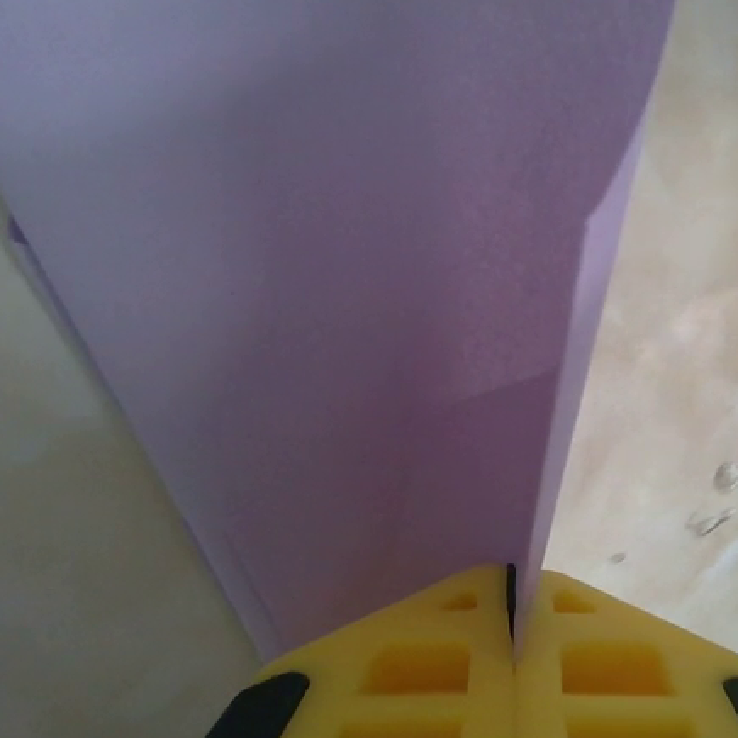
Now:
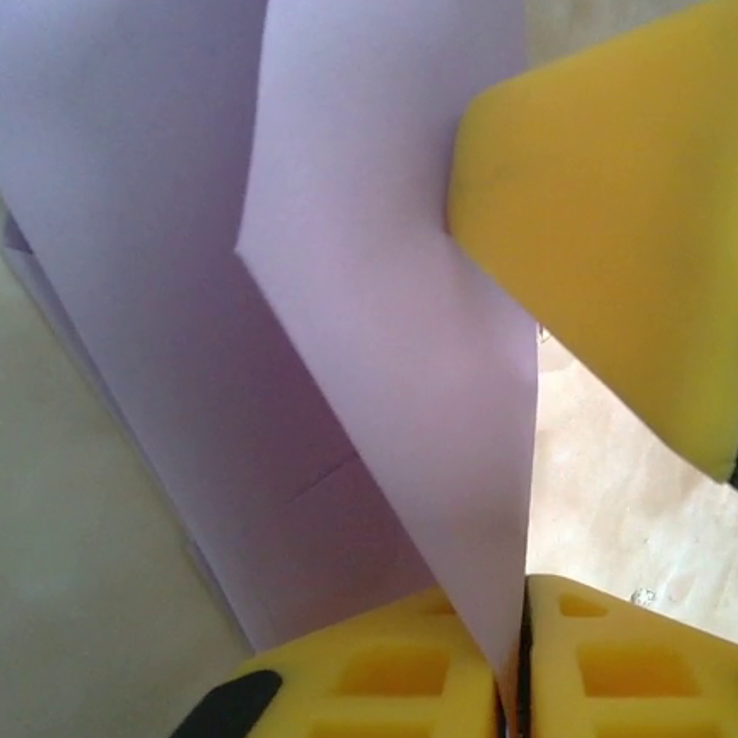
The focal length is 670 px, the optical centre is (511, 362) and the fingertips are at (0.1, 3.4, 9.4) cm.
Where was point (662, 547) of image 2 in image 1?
out of view
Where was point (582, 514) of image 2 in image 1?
[645, 375]
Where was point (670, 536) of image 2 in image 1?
out of view
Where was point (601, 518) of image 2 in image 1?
[670, 379]
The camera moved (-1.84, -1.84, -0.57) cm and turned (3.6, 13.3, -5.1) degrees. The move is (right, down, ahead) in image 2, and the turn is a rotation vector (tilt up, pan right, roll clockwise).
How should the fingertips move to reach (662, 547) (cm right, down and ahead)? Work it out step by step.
Match in image 1: out of view, so can't triangulate
Depth by eye ≈ 15.0 cm
Right of the camera = (x − centre x) × depth ÷ focal length = (662 − 511) × 15.0 ÷ 670 = 3.4 cm
Down from the camera = (y − centre y) × depth ÷ focal length = (547 − 362) × 15.0 ÷ 670 = 4.1 cm
Offset = (right, down, depth) − fingertips = (3.4, 4.1, 15.0) − (0.1, 3.4, 9.4) = (3.3, 0.7, 5.6) cm
Would closing now pinch that exact spot? no
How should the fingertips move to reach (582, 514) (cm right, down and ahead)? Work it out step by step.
Match in image 1: (645, 375)
Lens distortion: small
Without the rotation = (645, 375) rotated by (-3.6, -13.3, 5.1) degrees = (485, 422)
Disparity in x = 485 − 582 = -97 px
Pixels from centre = 485 − 511 = -26 px
Depth = (focal length × move right − pixels from centre × move ahead) ÷ disparity = (670 × (-1.84) − (-26) × (-0.57)) ÷ (-97) = (-1232.8 − 14.82) ÷ (-97) = -1247.62 ÷ (-97) = 12.9 cm
Right of the camera = (x − centre x) × depth ÷ focal length = (582 − 511) × 12.9 ÷ 670 = 1.4 cm
Down from the camera = (y − centre y) × depth ÷ focal length = (514 − 362) × 12.9 ÷ 670 = 2.9 cm
Offset = (right, down, depth) − fingertips = (1.4, 2.9, 12.9) − (0.1, 3.4, 9.4) = (1.3, -0.5, 3.5) cm
Would closing now pinch that exact spot? no
